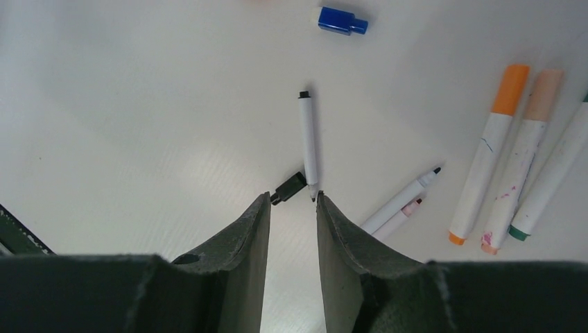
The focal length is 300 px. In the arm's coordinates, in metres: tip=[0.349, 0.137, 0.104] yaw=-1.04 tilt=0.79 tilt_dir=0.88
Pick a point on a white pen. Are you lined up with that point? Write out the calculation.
White pen: at (308, 142)
Going straight down, the gripper lands at: (331, 169)
Error right in the picture ≈ -0.016 m
Error up in the picture ≈ 0.021 m
Picture right, in the arm's axes = (cos(yaw), sin(yaw)) = (cos(-1.04), sin(-1.04)) = (0.506, -0.862)
Picture up, in the arm's axes = (-sin(yaw), cos(yaw)) = (0.862, 0.506)
Move = error right * picture right + error up * picture up = -0.016 * (0.506, -0.862) + 0.021 * (0.862, 0.506) = (0.010, 0.024) m
Goal = tip + move = (0.349, 0.137) + (0.010, 0.024) = (0.359, 0.161) m
Distance to move = sqrt(0.010^2 + 0.024^2) = 0.026 m
Lined up (within 0.02 m)? 0.026 >= 0.02, so no
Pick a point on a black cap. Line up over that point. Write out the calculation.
Black cap: at (289, 188)
Going straight down, the gripper lands at: (331, 169)
Error right in the picture ≈ -0.031 m
Error up in the picture ≈ -0.015 m
Picture right, in the arm's axes = (cos(yaw), sin(yaw)) = (cos(-1.04), sin(-1.04)) = (0.506, -0.862)
Picture up, in the arm's axes = (-sin(yaw), cos(yaw)) = (0.862, 0.506)
Move = error right * picture right + error up * picture up = -0.031 * (0.506, -0.862) + (-0.015) * (0.862, 0.506) = (-0.029, 0.019) m
Goal = tip + move = (0.349, 0.137) + (-0.029, 0.019) = (0.320, 0.156) m
Distance to move = sqrt((-0.029)^2 + 0.019^2) = 0.035 m
Lined up to begin with (within 0.02 m)? 0.035 >= 0.02, so no
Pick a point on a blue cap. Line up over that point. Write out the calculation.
Blue cap: at (341, 21)
Going straight down, the gripper lands at: (331, 169)
Error right in the picture ≈ 0.008 m
Error up in the picture ≈ 0.106 m
Picture right, in the arm's axes = (cos(yaw), sin(yaw)) = (cos(-1.04), sin(-1.04)) = (0.506, -0.862)
Picture up, in the arm's axes = (-sin(yaw), cos(yaw)) = (0.862, 0.506)
Move = error right * picture right + error up * picture up = 0.008 * (0.506, -0.862) + 0.106 * (0.862, 0.506) = (0.095, 0.047) m
Goal = tip + move = (0.349, 0.137) + (0.095, 0.047) = (0.444, 0.184) m
Distance to move = sqrt(0.095^2 + 0.047^2) = 0.106 m
Lined up to begin with (within 0.02 m)? 0.106 >= 0.02, so no
